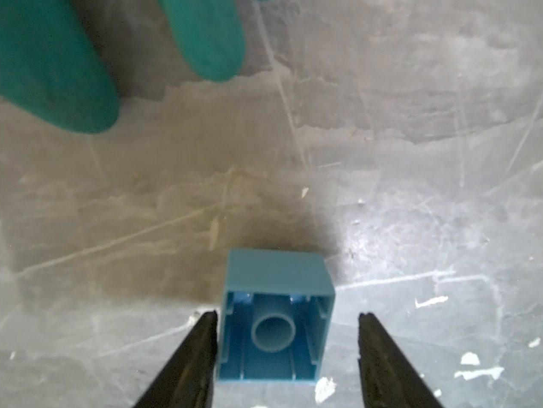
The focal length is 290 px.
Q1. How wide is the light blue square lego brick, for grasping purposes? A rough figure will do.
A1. To fit around the light blue square lego brick, the fingers should spread 3 centimetres.

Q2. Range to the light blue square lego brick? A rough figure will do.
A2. The light blue square lego brick lies at roughly 8 centimetres from the camera.

